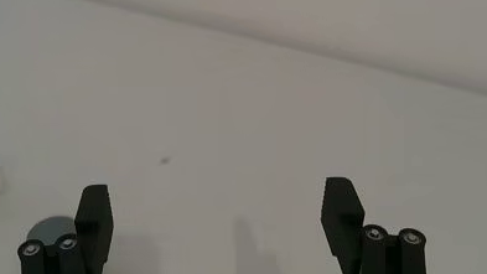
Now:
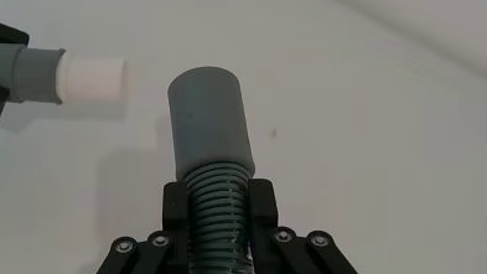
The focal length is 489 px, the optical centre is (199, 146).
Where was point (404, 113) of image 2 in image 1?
[232, 164]
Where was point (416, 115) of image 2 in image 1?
[242, 164]
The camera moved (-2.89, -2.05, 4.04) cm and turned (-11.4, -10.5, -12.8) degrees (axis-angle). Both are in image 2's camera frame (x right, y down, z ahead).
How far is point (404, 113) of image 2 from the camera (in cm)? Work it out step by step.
In image 1: (232, 164)
Lens distortion: small
With the camera's turn undone = (232, 164) rotated by (11.4, 10.5, 12.8) degrees = (331, 83)
Disparity in x = 331 - 404 = -73 px
Pixels from centre = 331 - 199 = 132 px
Depth = (focal length · move right - pixels from centre · move ahead) / disparity = (489 · (-2.89) - 132 · 4.04) / (-73) = (-1413.21 - 533.28) / (-73) = -1946.49 / (-73) = 26.7 cm
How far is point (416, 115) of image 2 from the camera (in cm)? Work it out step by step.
In image 1: (242, 164)
Lens distortion: small
With the camera's turn undone = (242, 164) rotated by (11.4, 10.5, 12.8) degrees = (341, 85)
Disparity in x = 341 - 416 = -75 px
Pixels from centre = 341 - 199 = 142 px
Depth = (focal length · move right - pixels from centre · move ahead) / disparity = (489 · (-2.89) - 142 · 4.04) / (-75) = (-1413.21 - 573.68) / (-75) = -1986.89 / (-75) = 26.5 cm
